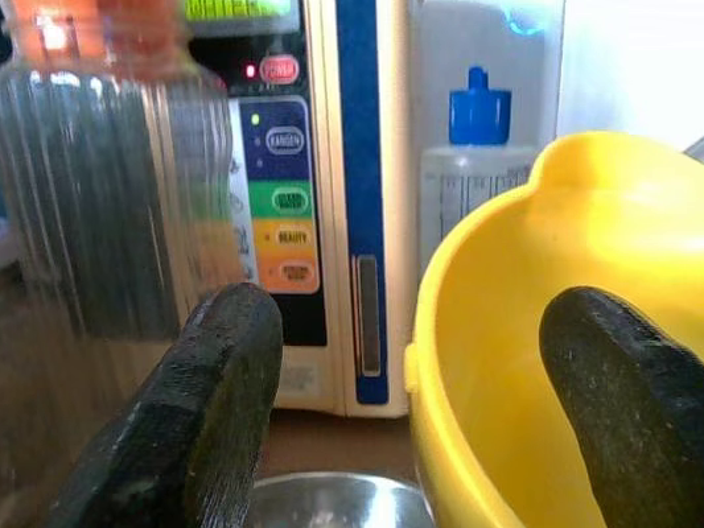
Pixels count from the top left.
Prompt: How far is the point at (45, 321) from where the picture was taken?
Response: Approx. 232 mm

Prompt: How far is the point at (256, 24) from where the picture was taken?
Response: Approx. 251 mm

Prompt: How far is the point at (451, 296) from where the picture was taken?
Response: Approx. 106 mm

Prompt: How far is the point at (293, 124) from where the picture was taken?
Response: Approx. 260 mm

Prompt: How far is the point at (161, 223) from where the picture was taken?
Response: Approx. 228 mm

Prompt: How far is the point at (399, 213) from where the picture was taken?
Response: Approx. 265 mm

Prompt: Report the depth value at the point at (412, 355).
Response: Approx. 87 mm

